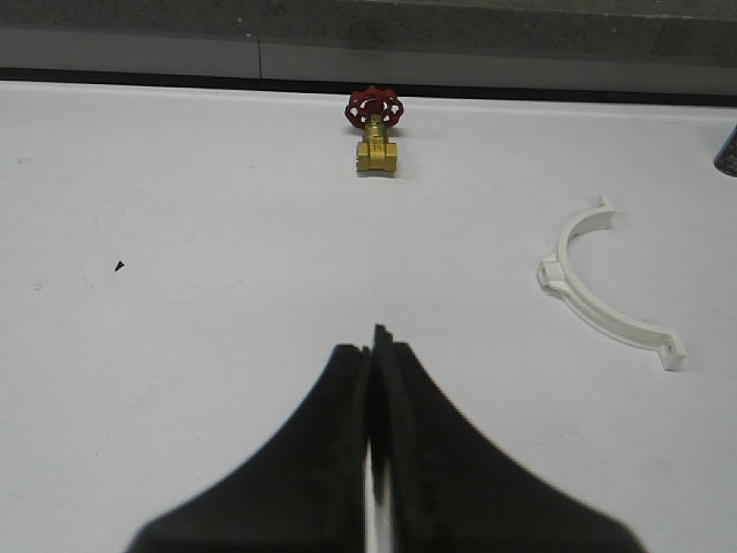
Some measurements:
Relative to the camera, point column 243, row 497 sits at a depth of 2.6 inches.
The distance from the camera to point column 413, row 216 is 18.0 inches.
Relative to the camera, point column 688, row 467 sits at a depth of 12.9 inches.
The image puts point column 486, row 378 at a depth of 14.1 inches.
